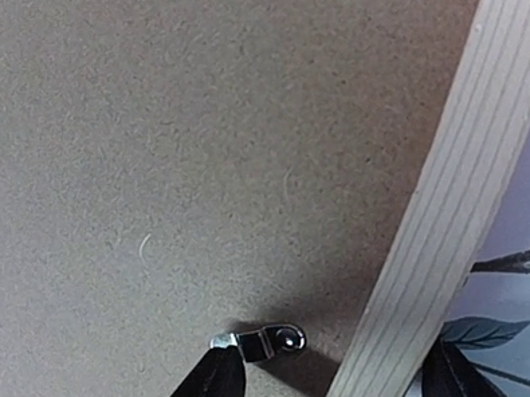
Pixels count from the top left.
Prompt: do i go right to grab the metal clip near (275, 339)? (yes/no)
Response: No

Prompt: What's the approach-axis offset to the metal clip near (275, 339) from the fingertips, in cm? Use a full sentence.
Response: In the pointing direction, the distance still to close between the jaws and the metal clip near (275, 339) is 1.0 cm.

